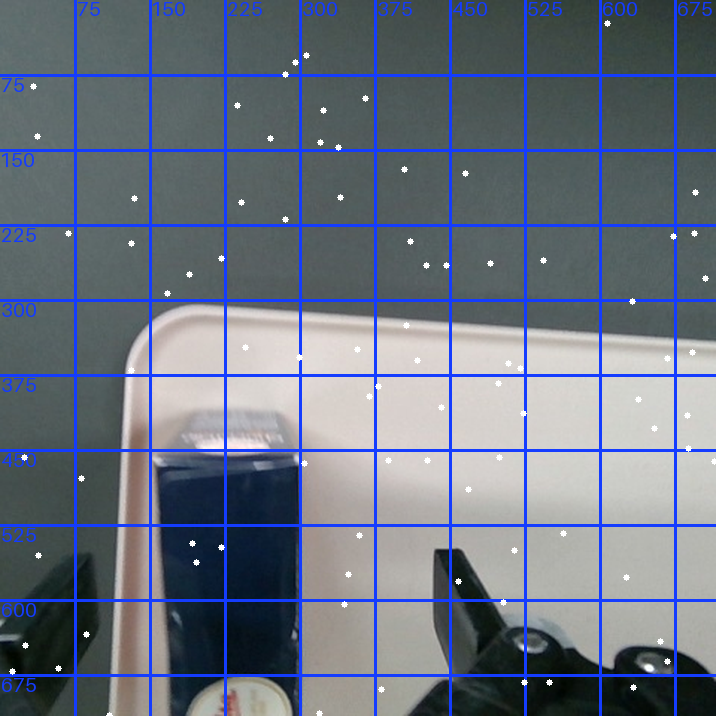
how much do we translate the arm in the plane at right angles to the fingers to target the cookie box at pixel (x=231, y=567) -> 9 mm left and 9 mm down in the end effector's frame.
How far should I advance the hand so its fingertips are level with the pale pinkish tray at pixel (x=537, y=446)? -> 146 mm from the fingertips.
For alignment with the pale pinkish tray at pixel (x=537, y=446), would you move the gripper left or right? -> The answer is right.
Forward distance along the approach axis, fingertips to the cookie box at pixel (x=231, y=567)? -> About 8 mm, forward only.
